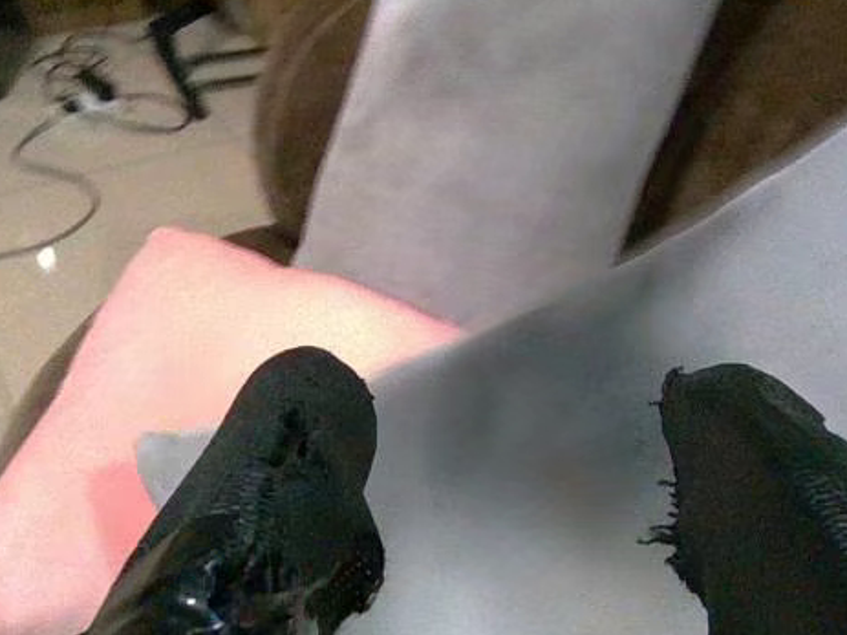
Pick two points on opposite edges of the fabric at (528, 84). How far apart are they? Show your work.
Actual span ≈ 21.7 cm
Endpoints: (363, 44), (669, 119)
Span in the image = √((669 − 363)² + (119 − 44)²) = 315 px
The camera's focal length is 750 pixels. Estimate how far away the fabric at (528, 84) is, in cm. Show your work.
Distance = focal length × actual span / span in the image = 750 × 21.7 / 315 = 51.7 cm
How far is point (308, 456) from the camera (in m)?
0.08
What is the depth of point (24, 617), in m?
0.35
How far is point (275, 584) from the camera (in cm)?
6.5
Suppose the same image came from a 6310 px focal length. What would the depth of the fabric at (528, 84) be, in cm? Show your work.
Distance = focal length × actual span / span in the image = 6310 × 21.7 / 315 = 434.7 cm
